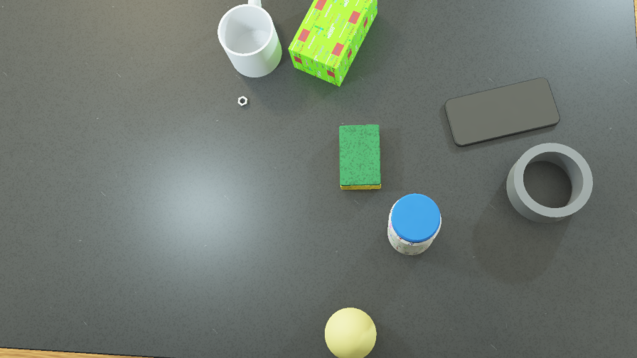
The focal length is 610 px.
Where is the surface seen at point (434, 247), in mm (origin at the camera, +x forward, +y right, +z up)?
(834, 158, -94)

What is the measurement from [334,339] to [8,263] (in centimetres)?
49.5

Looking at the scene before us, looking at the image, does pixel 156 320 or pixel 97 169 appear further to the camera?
pixel 97 169

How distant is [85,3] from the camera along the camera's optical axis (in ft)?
3.198

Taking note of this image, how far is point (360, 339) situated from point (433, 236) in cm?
15.9

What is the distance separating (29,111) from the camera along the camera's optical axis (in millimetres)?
941

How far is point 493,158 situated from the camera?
0.854m

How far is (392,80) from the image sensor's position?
895 millimetres

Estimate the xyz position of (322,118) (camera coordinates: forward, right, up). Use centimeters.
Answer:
(89.2, 0.6, 8.8)

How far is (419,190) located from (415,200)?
5.46 inches

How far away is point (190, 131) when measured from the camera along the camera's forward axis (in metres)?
0.908

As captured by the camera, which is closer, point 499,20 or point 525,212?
point 525,212

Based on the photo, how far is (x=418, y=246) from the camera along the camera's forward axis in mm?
731

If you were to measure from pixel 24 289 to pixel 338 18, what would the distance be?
0.594 metres

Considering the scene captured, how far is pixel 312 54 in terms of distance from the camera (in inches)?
33.29

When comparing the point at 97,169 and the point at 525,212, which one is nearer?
the point at 525,212

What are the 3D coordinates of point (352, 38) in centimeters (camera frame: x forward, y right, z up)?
(84.6, 4.7, 19.5)

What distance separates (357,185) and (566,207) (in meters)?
0.271

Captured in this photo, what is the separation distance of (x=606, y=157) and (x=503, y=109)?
0.153 metres

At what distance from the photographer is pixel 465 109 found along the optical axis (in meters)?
0.866

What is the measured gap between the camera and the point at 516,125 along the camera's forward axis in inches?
33.60
